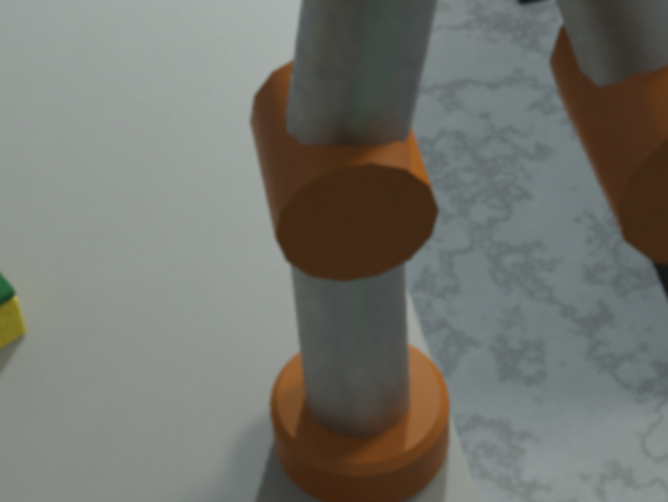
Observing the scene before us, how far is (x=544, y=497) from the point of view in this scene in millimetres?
1874

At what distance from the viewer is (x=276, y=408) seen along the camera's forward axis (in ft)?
2.480

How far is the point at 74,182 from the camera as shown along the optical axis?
922 mm

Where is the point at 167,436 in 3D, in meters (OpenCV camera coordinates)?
(-0.085, 0.094, 0.790)

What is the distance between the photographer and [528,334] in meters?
2.043

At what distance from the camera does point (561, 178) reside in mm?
2234

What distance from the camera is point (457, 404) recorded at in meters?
1.972

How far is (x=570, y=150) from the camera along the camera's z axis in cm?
227.2

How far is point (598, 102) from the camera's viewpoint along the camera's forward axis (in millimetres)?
487

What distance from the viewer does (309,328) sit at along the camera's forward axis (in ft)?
2.280
